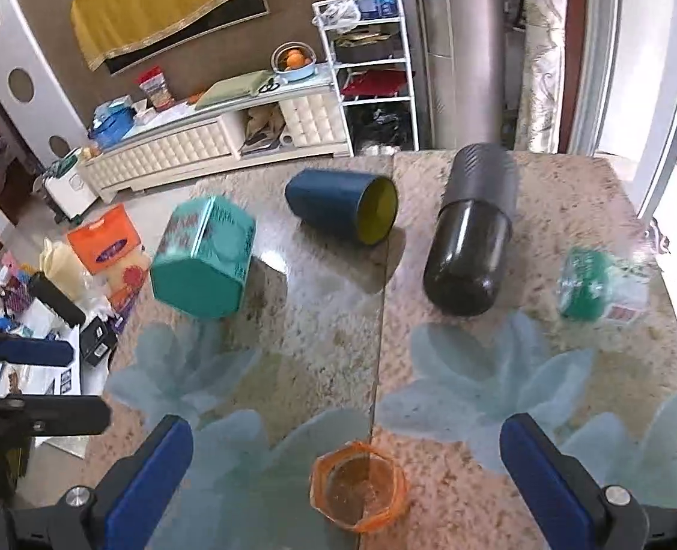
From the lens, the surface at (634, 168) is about 1.311 m away.
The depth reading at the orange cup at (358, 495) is 0.250 m.
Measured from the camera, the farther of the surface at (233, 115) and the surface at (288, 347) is the surface at (233, 115).
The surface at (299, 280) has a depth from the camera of 0.396 m.
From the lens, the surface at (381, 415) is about 0.288 m away.
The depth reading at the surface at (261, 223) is 0.470 m.
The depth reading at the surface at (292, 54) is 1.493 m.
